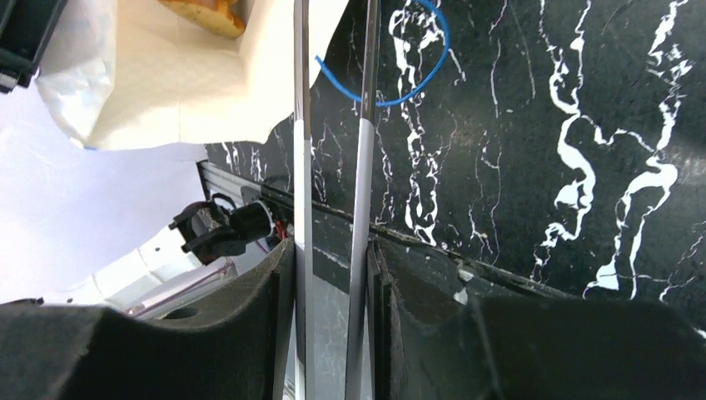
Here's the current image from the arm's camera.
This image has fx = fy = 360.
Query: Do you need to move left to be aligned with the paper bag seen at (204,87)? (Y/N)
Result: Y
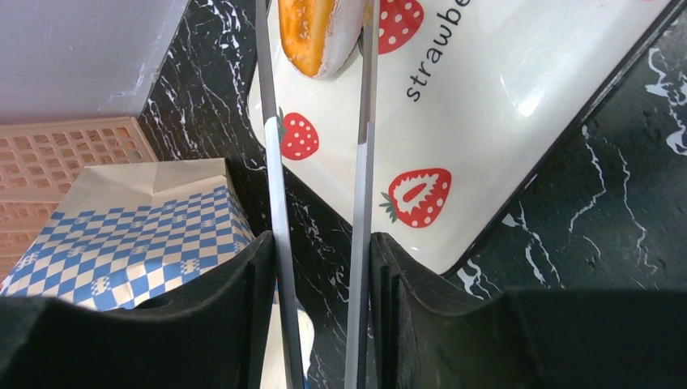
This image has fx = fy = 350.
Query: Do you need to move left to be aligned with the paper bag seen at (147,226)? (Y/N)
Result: Y
